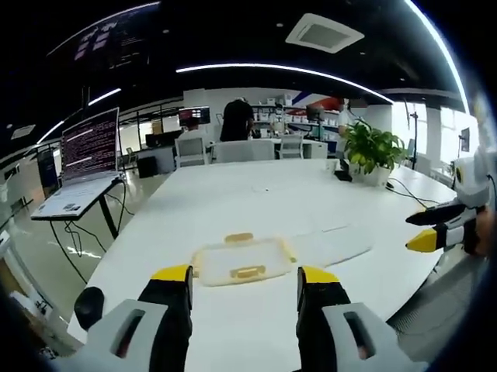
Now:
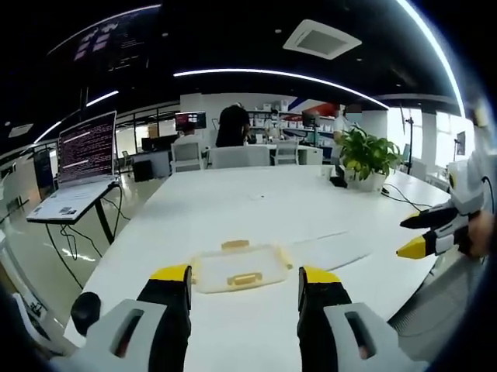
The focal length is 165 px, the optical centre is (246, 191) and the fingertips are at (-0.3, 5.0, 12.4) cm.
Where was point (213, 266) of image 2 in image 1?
[216, 258]
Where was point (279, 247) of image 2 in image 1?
[282, 241]
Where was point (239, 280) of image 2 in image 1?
[242, 273]
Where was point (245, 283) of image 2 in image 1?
[248, 276]
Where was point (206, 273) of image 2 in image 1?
[210, 265]
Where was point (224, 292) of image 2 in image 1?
[228, 285]
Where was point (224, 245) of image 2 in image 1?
[228, 238]
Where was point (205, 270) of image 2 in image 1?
[208, 263]
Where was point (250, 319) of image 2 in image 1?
[253, 313]
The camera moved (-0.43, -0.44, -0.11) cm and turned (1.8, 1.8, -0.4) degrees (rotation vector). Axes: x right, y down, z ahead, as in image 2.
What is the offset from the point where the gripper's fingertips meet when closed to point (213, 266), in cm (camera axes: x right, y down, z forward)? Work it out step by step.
Same point in image 1: (216, 258)
Lens distortion: small
With the camera's turn undone = (216, 258) rotated by (-1.8, -1.8, 0.4) degrees = (210, 264)
Parallax in x = 210 - 213 = -3 px, too small to triangulate
Depth: about 30.9 cm
Right of the camera: about -6.6 cm
Down from the camera: about 15.2 cm
Offset = (right, down, depth) - fingertips = (-6.6, 15.2, 30.9) - (-0.3, 5.0, 12.4) = (-6.3, 10.2, 18.5) cm
Is that point where the fingertips would close? no
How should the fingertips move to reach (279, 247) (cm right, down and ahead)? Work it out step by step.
Same point in image 1: (282, 241)
Lens distortion: small
With the camera's turn undone = (282, 241) rotated by (-1.8, -1.8, 0.4) degrees = (277, 247)
Parallax in x = 277 - 279 = -2 px, too small to triangulate
Depth: about 36.0 cm
Right of the camera: about 7.9 cm
Down from the camera: about 12.9 cm
Offset = (right, down, depth) - fingertips = (7.9, 12.9, 36.0) - (-0.3, 5.0, 12.4) = (8.2, 7.9, 23.6) cm
Is that point where the fingertips would close? no
